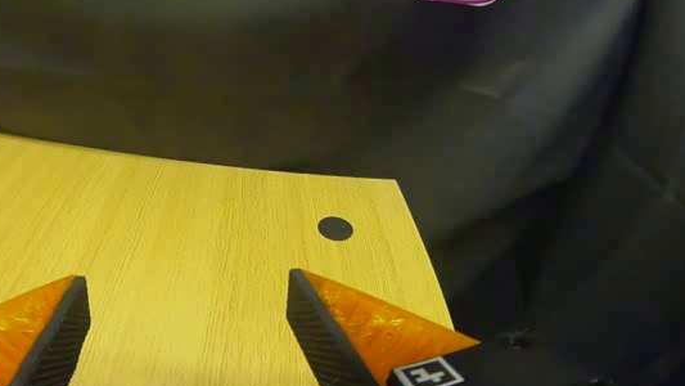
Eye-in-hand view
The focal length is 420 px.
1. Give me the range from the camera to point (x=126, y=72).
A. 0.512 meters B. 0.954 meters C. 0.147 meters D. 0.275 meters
A
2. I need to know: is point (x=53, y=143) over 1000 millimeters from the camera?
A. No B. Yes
A
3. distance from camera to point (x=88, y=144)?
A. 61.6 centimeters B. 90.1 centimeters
A
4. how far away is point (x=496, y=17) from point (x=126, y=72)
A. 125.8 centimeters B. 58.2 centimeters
B
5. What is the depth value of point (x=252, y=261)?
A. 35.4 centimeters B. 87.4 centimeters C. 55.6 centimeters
C
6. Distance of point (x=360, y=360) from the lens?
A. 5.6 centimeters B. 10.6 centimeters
B
